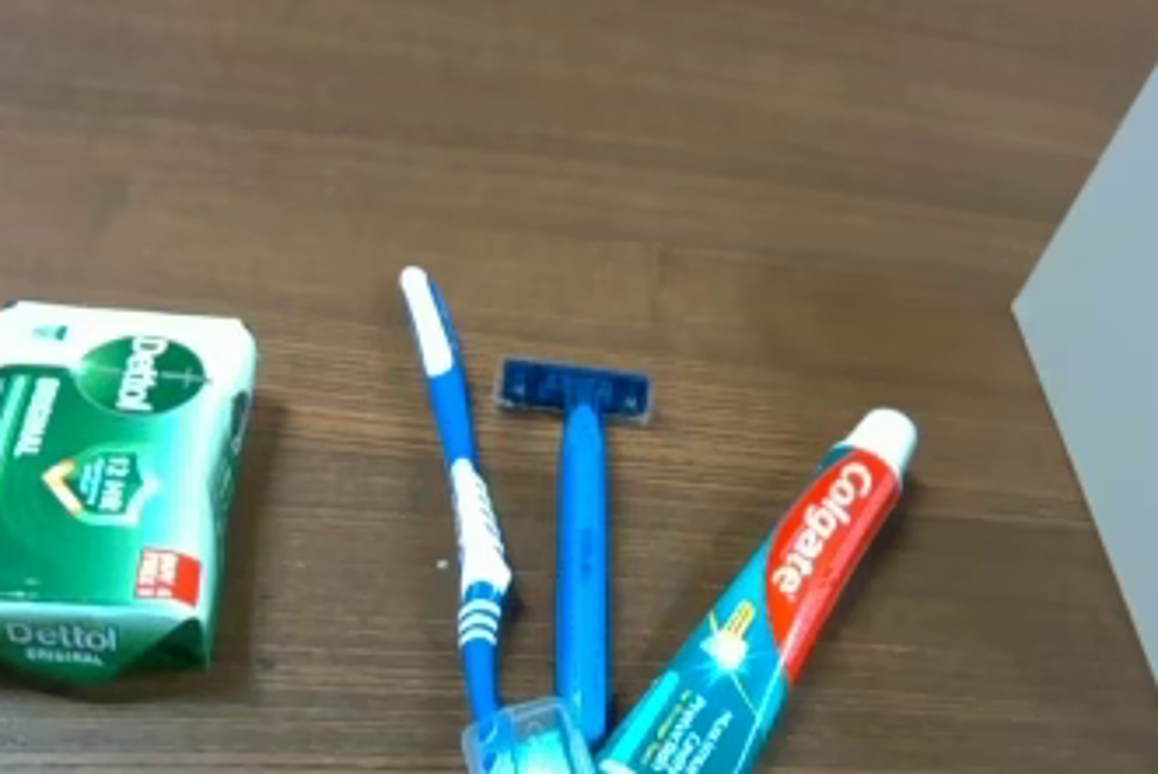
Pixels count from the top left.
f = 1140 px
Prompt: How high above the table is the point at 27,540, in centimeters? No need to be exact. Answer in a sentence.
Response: Its height is 3 centimetres.

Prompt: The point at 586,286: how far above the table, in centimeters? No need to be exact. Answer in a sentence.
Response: It's 0 centimetres up.

